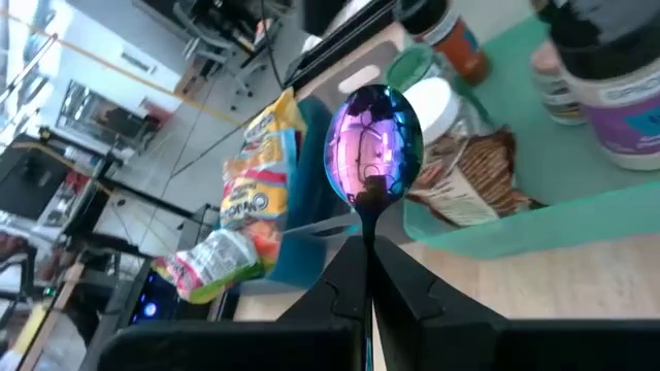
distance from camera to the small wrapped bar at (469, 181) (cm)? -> 17.7 cm.
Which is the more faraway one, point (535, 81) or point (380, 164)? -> Point (535, 81).
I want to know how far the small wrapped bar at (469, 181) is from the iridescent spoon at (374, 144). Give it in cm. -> 9.9 cm.
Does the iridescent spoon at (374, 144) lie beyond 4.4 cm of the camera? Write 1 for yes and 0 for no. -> 1
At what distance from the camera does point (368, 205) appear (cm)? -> 10.0 cm.
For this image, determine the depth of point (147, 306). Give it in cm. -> 221.1 cm.
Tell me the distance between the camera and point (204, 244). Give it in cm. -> 39.1 cm.
